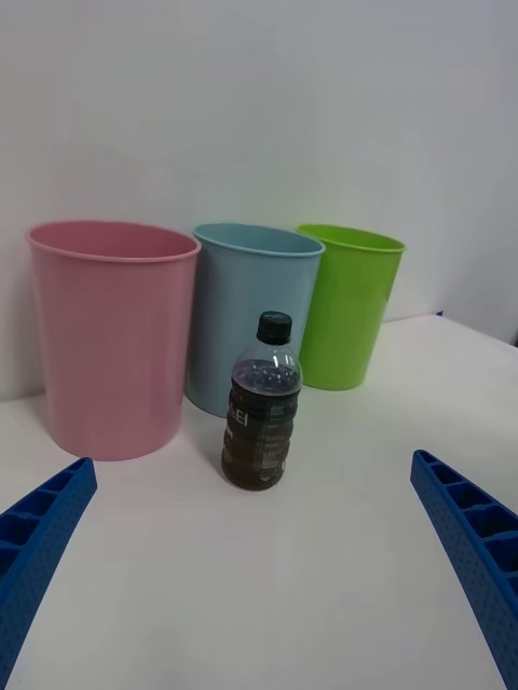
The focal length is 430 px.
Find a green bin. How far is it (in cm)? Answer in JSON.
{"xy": [348, 303], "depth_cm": 59.4}
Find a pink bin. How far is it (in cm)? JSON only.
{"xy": [112, 333], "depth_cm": 39.1}
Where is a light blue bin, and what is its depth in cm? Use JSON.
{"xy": [246, 307], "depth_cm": 48.5}
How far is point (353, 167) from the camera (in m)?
0.677
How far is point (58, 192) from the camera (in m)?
0.455
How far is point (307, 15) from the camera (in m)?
0.522
